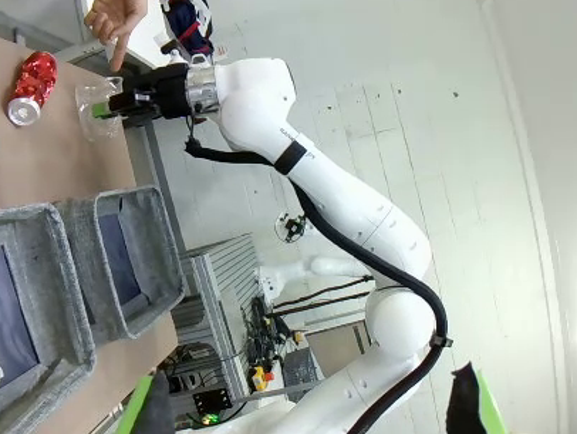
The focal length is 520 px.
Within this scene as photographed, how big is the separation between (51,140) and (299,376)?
2157 mm

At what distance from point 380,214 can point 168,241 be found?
418 millimetres

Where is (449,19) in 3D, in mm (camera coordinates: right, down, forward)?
(1113, -1379, 3287)

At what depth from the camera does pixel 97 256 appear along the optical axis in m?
0.690

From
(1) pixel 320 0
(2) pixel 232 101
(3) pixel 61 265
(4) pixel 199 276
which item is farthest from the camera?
(1) pixel 320 0

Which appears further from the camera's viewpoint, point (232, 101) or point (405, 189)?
point (405, 189)

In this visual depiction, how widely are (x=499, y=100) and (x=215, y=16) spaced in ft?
6.564

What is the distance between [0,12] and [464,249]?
316.1cm

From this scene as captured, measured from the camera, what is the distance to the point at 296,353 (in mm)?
2672

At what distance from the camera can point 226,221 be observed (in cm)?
348.4

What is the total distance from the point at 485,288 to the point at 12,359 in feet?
11.122

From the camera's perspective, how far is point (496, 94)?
332.9cm

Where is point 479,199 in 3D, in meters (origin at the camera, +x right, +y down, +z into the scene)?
(1.316, -0.129, 3.395)

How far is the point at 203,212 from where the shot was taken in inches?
137.32

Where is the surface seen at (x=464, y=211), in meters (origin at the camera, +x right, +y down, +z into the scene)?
(1.204, -0.049, 3.407)

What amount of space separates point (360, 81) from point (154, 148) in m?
1.468

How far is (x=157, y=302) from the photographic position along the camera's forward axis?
0.949m

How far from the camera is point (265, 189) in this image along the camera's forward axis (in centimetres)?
344.3

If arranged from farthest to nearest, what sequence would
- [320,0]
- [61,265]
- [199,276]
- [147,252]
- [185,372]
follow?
[320,0]
[185,372]
[199,276]
[147,252]
[61,265]

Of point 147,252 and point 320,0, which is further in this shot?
point 320,0

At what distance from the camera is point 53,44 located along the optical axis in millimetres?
2672

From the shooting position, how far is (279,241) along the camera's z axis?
11.356 ft

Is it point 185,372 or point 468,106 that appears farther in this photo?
point 468,106
